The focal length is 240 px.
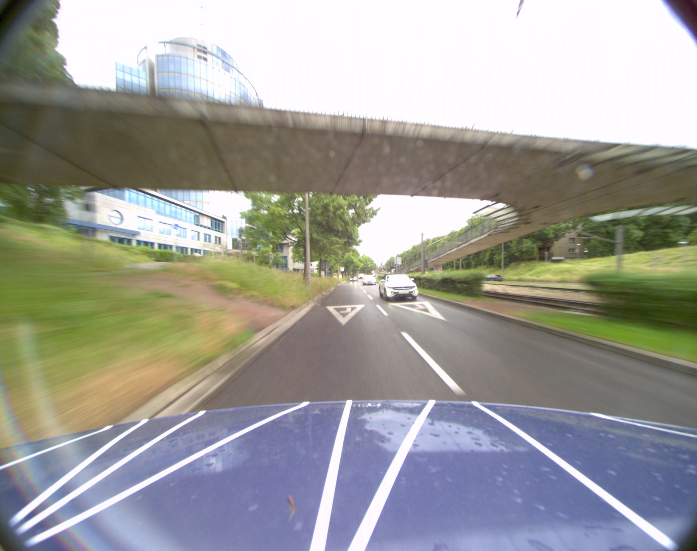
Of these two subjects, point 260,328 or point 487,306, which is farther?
point 487,306

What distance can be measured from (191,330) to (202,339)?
0.92 feet

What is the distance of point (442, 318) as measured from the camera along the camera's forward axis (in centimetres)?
840

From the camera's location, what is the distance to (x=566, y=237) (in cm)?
6299

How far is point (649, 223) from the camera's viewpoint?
46910 mm

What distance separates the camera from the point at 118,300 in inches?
185

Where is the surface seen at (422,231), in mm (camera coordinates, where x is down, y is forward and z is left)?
(-4420, 23308, -6930)

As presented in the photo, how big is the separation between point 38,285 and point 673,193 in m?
23.2

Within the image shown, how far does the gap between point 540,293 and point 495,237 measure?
7719mm

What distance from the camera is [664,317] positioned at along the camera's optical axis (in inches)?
210

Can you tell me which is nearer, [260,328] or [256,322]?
[260,328]

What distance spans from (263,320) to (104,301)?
13.2 feet

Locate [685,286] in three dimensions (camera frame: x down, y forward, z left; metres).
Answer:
(0.16, 5.02, -6.88)

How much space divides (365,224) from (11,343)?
732 inches

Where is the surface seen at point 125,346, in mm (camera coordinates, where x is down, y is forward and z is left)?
(1046, 3751, 3443)

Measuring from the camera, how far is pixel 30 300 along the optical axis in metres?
3.88

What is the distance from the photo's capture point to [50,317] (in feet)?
12.0

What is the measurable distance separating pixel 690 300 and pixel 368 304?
990cm

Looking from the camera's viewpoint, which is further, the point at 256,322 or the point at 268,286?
the point at 268,286

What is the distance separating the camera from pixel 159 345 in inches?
143

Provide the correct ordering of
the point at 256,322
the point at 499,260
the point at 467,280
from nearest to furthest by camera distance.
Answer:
1. the point at 256,322
2. the point at 467,280
3. the point at 499,260

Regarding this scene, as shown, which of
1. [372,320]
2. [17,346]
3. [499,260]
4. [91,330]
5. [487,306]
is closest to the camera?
[17,346]

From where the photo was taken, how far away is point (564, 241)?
6304cm
